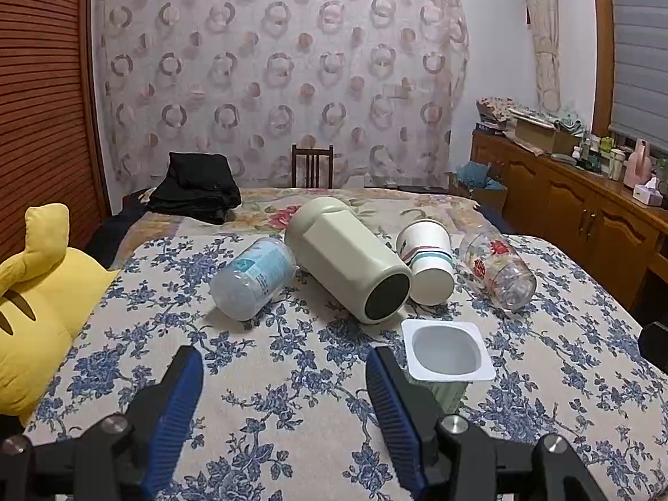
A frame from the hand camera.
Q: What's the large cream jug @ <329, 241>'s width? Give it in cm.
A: 7.0 cm
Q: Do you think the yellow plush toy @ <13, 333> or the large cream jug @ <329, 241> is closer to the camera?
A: The large cream jug
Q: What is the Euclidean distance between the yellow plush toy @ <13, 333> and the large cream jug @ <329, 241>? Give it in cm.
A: 50.8 cm
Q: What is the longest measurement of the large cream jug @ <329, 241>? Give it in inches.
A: 5.8 in
